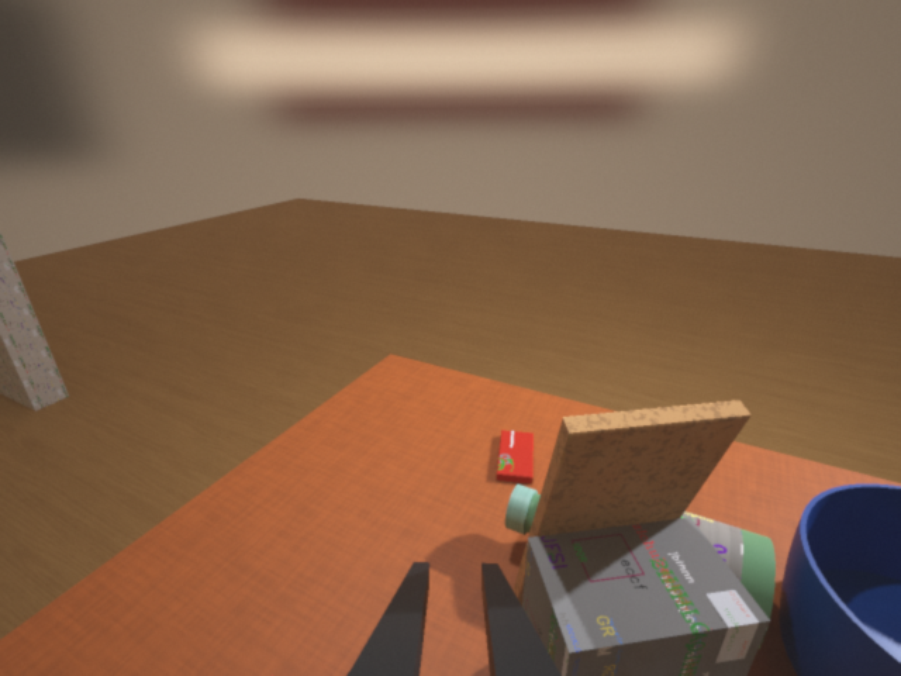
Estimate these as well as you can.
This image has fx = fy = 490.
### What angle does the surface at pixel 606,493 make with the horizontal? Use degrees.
74

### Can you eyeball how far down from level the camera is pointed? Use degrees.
26

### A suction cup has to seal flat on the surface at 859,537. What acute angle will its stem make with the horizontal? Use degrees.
6

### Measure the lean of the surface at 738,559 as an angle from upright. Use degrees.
70

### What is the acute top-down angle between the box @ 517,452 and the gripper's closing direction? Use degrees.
82

